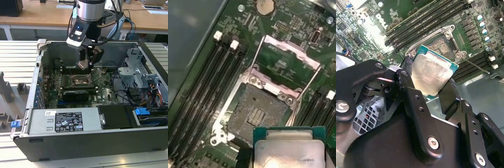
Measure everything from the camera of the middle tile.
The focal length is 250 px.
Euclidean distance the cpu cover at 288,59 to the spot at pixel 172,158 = 16.5 cm
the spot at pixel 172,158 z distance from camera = 28.7 cm
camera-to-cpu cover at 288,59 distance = 27.7 cm
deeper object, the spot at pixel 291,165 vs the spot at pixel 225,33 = The spot at pixel 225,33
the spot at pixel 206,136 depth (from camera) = 29.3 cm
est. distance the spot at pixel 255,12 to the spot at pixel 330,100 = 12.7 cm
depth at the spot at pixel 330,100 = 26.3 cm
